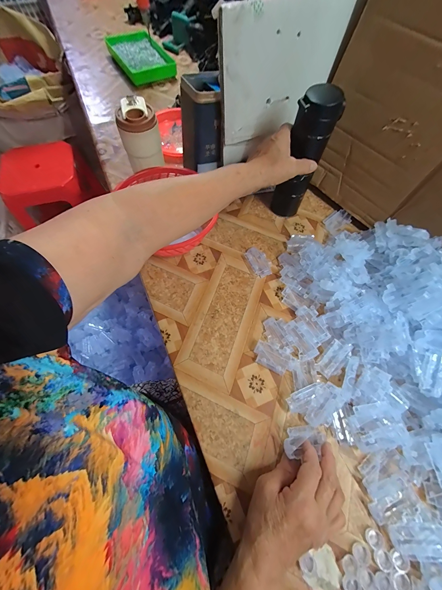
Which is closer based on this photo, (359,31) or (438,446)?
(438,446)

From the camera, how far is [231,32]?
326mm

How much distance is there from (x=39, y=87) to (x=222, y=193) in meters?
1.098

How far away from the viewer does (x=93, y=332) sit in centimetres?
84.1

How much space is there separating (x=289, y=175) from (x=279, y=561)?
51.3 cm

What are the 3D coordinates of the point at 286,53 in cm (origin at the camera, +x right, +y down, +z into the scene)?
(10.6, -38.9, 37.6)

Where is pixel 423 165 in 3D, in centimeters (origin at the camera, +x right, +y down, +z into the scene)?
(34.0, -21.7, 39.3)

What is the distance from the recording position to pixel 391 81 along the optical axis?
1.203 feet

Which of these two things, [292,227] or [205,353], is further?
[292,227]

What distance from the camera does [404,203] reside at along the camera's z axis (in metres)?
0.440

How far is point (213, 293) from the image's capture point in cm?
45.5

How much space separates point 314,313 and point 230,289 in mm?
162

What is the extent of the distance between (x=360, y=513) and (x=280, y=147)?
0.549 m

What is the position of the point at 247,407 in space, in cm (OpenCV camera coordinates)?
(4.3, 17.9, 37.3)

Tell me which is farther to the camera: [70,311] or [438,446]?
[438,446]

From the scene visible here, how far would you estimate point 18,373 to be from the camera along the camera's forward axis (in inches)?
6.44

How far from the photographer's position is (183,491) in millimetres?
237

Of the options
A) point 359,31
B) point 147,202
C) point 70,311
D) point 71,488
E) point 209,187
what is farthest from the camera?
point 359,31

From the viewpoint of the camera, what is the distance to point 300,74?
41.1 cm

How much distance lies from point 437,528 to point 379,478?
7.6 cm

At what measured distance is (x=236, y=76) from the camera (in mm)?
372

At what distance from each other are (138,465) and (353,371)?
319 millimetres

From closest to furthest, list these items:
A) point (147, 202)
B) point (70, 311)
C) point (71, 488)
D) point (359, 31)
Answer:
point (71, 488)
point (70, 311)
point (147, 202)
point (359, 31)
